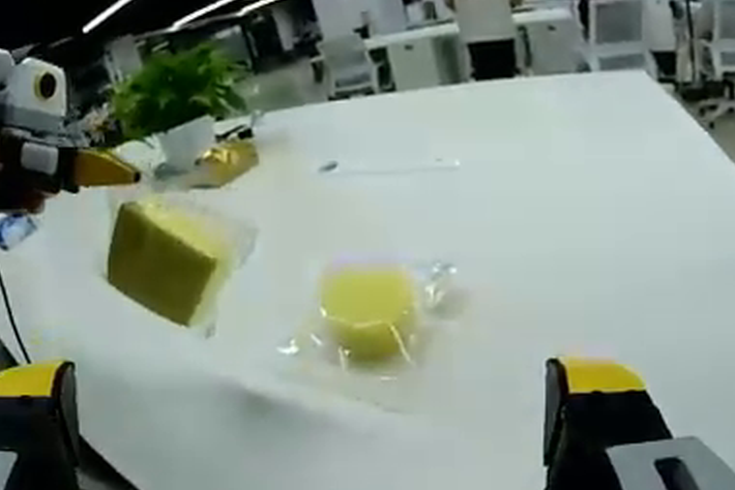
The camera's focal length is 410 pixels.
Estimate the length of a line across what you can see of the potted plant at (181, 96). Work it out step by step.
Actual size ≈ 29.3 cm
Edge pixels: (144, 138), (221, 53)
Size in the image = √((221 − 144)² + (138 − 53)²) = 115 px
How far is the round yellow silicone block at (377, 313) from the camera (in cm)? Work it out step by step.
Actual size ≈ 7.3 cm
Edge pixels: (323, 313), (414, 313)
Size in the image = 414 − 323 = 91 px
Distance from the camera = focal length × actual size / size in the image = 410 × 7.3 / 91 = 32.9 cm
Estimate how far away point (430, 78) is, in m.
3.091
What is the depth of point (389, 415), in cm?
25.2
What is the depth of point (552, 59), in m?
2.535
